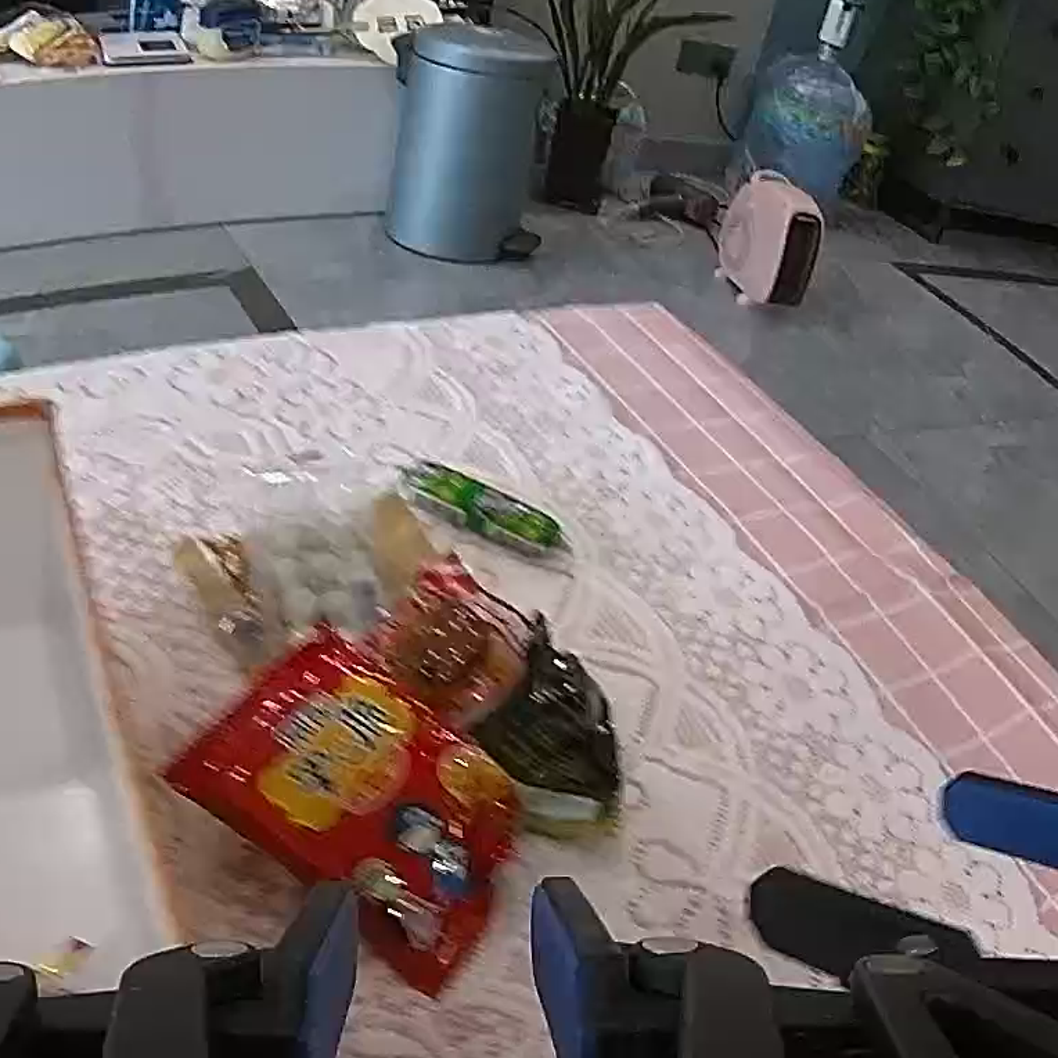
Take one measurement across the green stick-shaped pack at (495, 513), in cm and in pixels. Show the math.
True size: about 9.2 cm
Endpoints: (399, 473), (566, 544)
Size in pixels = sqrt((566 - 399)^2 + (544 - 473)^2) = 181 px
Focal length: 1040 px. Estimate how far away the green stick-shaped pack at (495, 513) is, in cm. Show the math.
Distance from the camera = focal length * true size / size in pixels = 1040 * 9.2 / 181 = 52.9 cm
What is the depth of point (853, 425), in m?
1.544
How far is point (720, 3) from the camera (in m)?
2.022
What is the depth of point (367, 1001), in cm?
33.7
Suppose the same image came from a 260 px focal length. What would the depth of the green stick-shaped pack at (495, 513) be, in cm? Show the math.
Distance from the camera = focal length * true size / size in pixels = 260 * 9.2 / 181 = 13.2 cm
